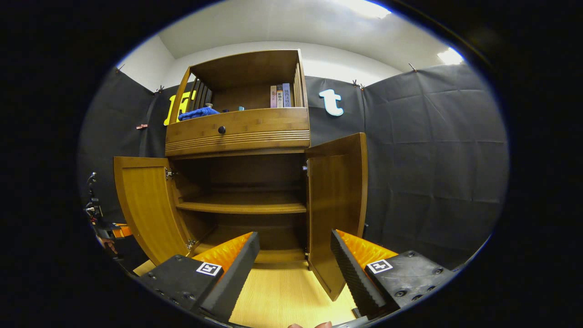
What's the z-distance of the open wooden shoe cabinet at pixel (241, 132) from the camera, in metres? Roughly 0.280 metres from the viewpoint.
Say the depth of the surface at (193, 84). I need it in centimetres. The camera is 34.8 centimetres from the surface at (193, 84).
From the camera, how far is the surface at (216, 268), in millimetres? The camera is 60 millimetres from the surface at (216, 268).
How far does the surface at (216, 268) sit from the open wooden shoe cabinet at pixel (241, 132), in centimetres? Roughly 27.4 centimetres in a straight line.
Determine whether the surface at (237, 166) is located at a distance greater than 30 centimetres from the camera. Yes.
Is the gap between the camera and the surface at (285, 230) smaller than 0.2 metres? No.
